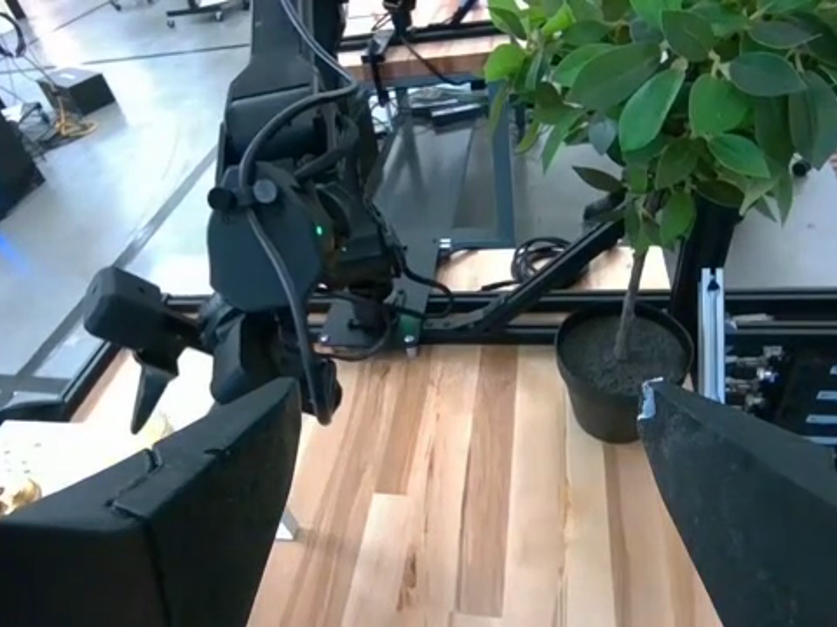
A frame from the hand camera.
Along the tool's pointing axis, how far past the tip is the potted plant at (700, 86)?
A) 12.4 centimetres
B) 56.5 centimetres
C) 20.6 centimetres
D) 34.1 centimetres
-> C
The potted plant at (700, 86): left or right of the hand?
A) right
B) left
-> A
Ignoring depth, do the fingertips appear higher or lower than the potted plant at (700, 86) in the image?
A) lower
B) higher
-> A
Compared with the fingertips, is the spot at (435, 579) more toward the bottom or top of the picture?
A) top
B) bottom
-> B
